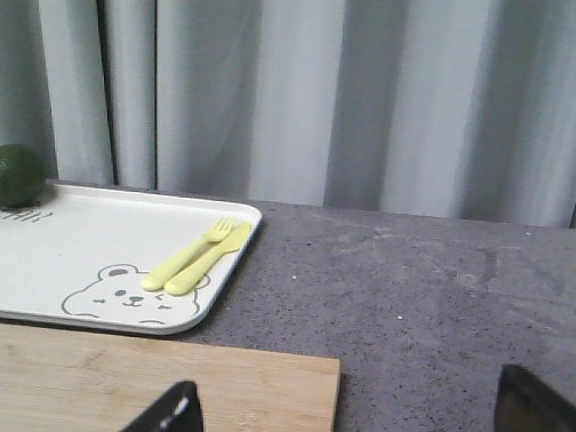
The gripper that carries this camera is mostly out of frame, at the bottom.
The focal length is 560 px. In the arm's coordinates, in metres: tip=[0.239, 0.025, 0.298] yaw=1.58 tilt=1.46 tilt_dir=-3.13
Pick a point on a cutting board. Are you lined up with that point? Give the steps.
Cutting board: at (61, 391)
Spot straight below the gripper: below the picture
Offset right in the picture ≈ -0.184 m
Offset up in the picture ≈ 0.202 m
Picture right, in the arm's axes = (cos(yaw), sin(yaw)) = (cos(1.58), sin(1.58)) = (-0.009, 1.000)
Picture up, in the arm's axes = (-sin(yaw), cos(yaw)) = (-1.000, -0.009)
Move = offset right × picture right + offset up × picture up = -0.184 × (-0.009, 1.000) + 0.202 × (-1.000, -0.009) = (-0.200, -0.186) m
New position = tip + move = (0.239, 0.025) + (-0.200, -0.186) = (0.039, -0.161) m
Length of the move = √((-0.200)² + (-0.186)²) = 0.273 m
Lined up (within 0.02 m)? 0.273 ≥ 0.02, so no
